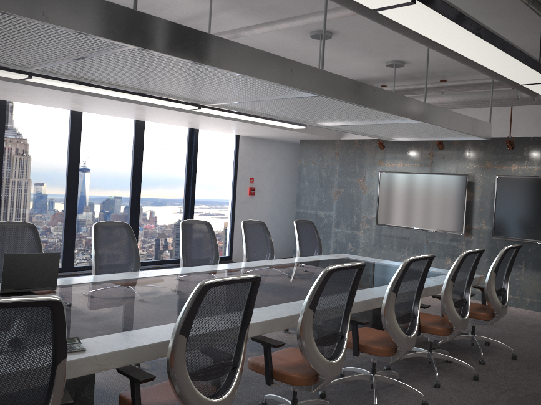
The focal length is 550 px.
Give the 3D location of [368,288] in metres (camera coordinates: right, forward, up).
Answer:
(0.86, 4.87, -0.75)

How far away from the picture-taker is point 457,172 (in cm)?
884

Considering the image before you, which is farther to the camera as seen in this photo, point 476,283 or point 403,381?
point 476,283

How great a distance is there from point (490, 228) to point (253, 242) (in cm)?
407

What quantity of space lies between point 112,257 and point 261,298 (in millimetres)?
1711

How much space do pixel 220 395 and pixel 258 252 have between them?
149 inches

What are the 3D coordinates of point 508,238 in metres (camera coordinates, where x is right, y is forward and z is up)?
(3.53, 8.14, -0.53)

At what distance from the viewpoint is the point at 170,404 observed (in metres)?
2.86

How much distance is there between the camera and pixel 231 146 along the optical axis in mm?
10963

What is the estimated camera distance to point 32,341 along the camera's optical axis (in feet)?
6.94

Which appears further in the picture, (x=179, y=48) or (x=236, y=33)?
(x=236, y=33)

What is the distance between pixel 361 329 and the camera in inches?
179

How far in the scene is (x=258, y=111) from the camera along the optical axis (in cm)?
539

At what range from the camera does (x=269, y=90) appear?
417 centimetres

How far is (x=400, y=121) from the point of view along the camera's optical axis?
5475 millimetres

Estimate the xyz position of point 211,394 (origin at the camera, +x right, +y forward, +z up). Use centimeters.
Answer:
(-29, 280, -96)

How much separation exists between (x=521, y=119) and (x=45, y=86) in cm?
657

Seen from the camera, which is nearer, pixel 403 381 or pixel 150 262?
pixel 403 381

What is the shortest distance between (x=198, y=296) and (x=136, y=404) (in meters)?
0.67

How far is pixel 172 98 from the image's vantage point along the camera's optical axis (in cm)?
476

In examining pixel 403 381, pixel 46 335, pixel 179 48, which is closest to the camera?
pixel 46 335

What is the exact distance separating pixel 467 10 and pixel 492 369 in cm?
338

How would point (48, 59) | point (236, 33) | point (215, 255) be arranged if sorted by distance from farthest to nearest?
point (215, 255) > point (236, 33) > point (48, 59)
